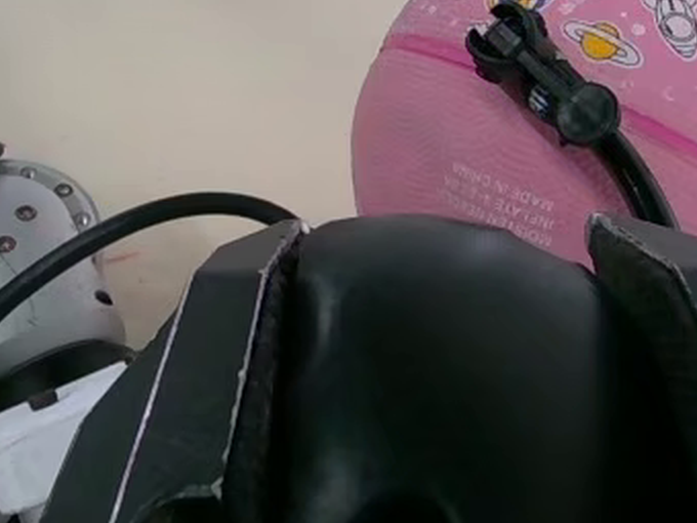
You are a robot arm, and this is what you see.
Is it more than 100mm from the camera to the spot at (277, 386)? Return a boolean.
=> False
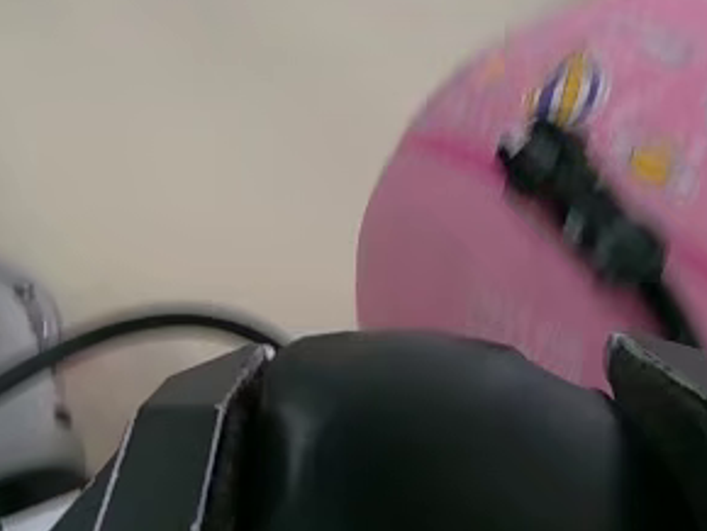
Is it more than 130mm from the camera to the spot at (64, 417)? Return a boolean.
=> True
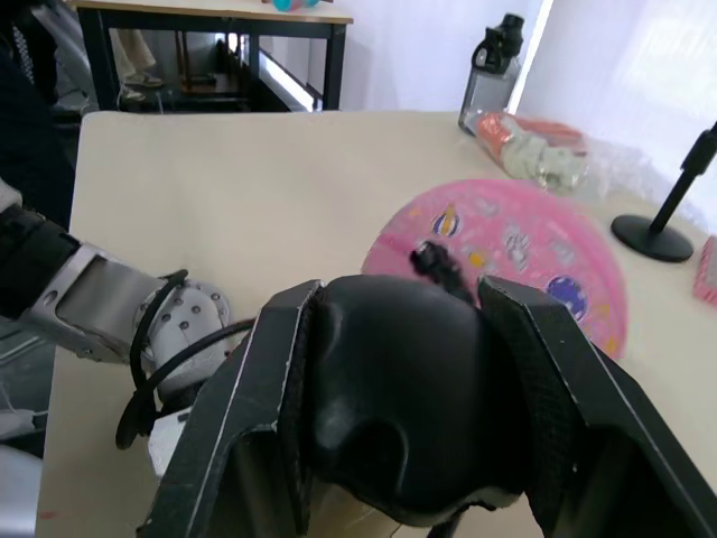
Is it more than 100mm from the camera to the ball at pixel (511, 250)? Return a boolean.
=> True
